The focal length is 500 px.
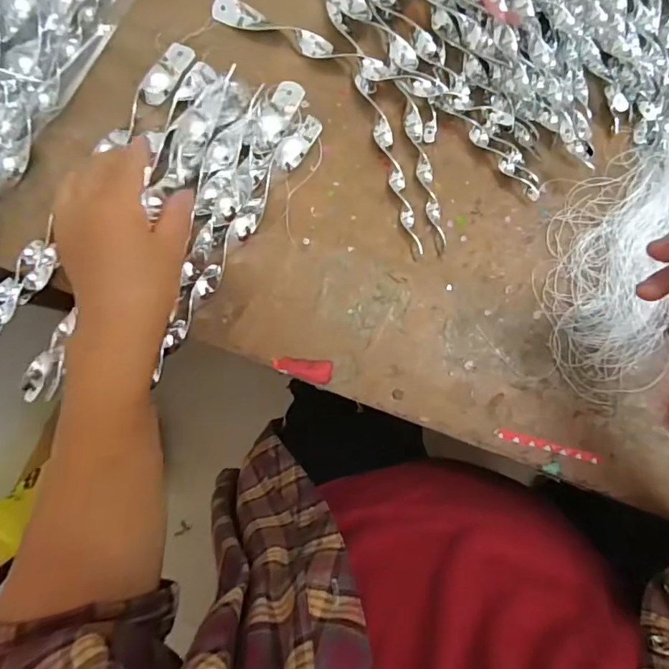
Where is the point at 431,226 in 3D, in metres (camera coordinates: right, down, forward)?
(0.084, -0.095, 0.409)

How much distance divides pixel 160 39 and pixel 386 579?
1.583 feet

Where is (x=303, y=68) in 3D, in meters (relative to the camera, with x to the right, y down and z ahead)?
(-0.027, -0.247, 0.439)

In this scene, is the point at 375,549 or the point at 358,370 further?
the point at 358,370

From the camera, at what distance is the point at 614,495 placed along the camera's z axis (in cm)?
37.5

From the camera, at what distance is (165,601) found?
0.360 m

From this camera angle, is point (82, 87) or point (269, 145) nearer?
point (269, 145)

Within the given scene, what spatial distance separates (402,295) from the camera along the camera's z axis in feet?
1.339

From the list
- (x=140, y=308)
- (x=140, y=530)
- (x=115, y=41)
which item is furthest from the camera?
(x=115, y=41)

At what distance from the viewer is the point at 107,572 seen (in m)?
0.344

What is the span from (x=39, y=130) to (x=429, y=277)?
1.156ft

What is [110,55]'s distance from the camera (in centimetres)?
44.7

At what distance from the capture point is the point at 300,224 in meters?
0.423

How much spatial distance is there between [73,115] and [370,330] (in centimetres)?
32.0

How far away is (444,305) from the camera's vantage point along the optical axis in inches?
15.86

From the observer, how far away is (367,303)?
410mm

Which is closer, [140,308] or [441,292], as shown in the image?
[140,308]

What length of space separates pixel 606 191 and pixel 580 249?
0.060 m

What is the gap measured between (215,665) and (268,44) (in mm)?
463

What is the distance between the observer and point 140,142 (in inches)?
13.96

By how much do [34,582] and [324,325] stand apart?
0.233m

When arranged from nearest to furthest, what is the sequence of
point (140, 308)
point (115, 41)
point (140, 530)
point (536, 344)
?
1. point (140, 308)
2. point (140, 530)
3. point (536, 344)
4. point (115, 41)

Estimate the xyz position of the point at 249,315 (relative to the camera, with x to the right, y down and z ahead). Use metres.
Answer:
(-0.066, -0.019, 0.418)
